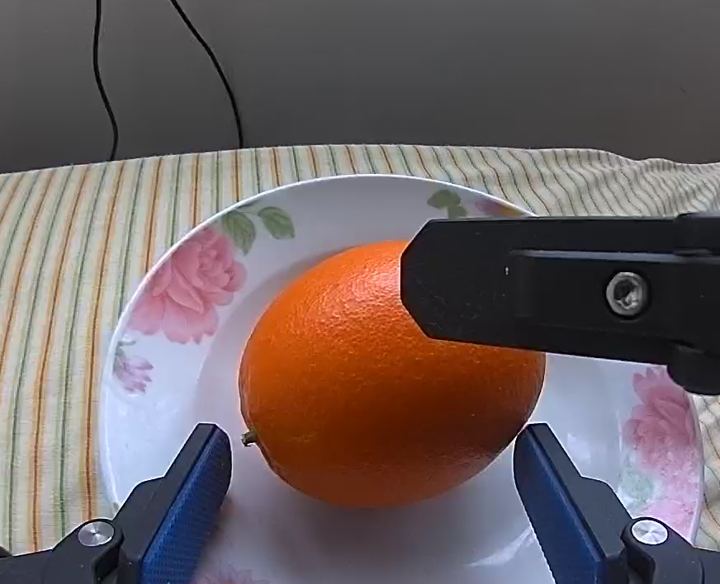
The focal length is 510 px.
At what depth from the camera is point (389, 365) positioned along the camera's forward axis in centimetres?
9.0

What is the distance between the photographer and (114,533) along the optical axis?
6.9 centimetres

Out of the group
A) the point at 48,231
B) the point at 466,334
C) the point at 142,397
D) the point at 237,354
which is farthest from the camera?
the point at 48,231

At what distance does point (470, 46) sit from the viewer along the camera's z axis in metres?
0.40

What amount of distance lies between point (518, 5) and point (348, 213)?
0.33 m

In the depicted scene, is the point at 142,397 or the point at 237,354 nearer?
the point at 142,397

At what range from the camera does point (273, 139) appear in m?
0.45

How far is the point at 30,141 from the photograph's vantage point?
0.35m

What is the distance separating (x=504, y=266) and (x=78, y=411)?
14.4 centimetres

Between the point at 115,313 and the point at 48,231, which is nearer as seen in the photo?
the point at 115,313

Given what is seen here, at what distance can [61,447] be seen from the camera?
13.6cm

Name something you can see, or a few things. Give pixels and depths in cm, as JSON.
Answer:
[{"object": "large orange", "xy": [382, 377], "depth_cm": 9.0}]

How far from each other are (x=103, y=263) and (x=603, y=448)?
0.20 meters

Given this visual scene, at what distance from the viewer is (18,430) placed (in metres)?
0.14

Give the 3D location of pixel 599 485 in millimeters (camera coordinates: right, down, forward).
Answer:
(45, 36, 83)

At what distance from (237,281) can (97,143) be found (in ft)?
0.99

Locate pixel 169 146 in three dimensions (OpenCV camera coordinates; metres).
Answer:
(-0.166, -0.127, 0.409)

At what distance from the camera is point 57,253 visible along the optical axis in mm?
189
